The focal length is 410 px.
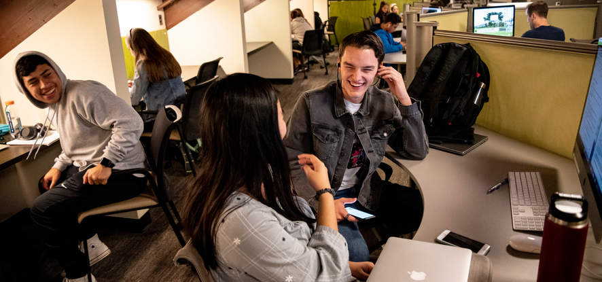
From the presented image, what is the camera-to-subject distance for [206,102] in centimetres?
95

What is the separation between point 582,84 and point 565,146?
26cm

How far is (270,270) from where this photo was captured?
2.92 feet

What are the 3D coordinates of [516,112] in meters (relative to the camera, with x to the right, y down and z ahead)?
(0.99, -0.13, 1.87)

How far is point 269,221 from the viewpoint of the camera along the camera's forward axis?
90 cm

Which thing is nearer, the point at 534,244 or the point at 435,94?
the point at 534,244

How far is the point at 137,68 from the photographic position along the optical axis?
3.11 meters

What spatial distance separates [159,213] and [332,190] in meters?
1.92

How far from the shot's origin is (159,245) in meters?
2.37

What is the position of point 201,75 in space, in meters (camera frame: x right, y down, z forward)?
(-0.84, -0.55, 3.42)

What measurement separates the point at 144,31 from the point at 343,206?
2.32 metres

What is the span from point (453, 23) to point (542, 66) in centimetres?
245

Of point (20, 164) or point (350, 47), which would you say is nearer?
point (350, 47)

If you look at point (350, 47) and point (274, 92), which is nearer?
point (274, 92)

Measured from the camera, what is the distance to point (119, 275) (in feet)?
6.96

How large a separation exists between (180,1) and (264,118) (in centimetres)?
410

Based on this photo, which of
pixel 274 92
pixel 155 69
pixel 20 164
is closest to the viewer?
pixel 274 92

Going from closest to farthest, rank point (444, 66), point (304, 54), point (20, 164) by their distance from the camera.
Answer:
point (444, 66), point (20, 164), point (304, 54)

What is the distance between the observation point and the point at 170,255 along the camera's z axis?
2264mm

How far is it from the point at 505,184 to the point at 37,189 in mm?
2511

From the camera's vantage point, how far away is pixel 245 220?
0.88 metres

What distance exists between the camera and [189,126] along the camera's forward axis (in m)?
2.91

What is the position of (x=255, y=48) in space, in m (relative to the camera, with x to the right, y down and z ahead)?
(-0.62, -1.27, 5.61)
